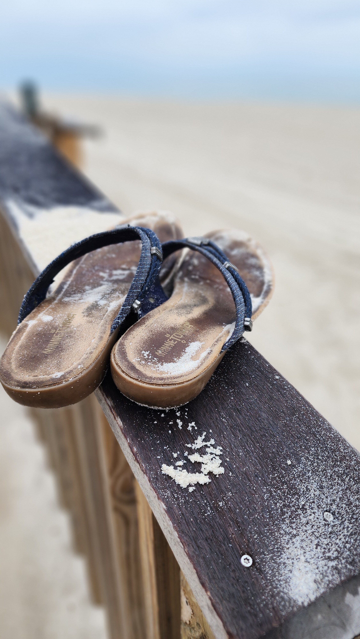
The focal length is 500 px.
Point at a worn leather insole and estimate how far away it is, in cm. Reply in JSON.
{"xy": [189, 326], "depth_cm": 43.6}
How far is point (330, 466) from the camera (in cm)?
34.3
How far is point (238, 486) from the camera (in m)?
0.332
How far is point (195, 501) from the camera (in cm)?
32.5
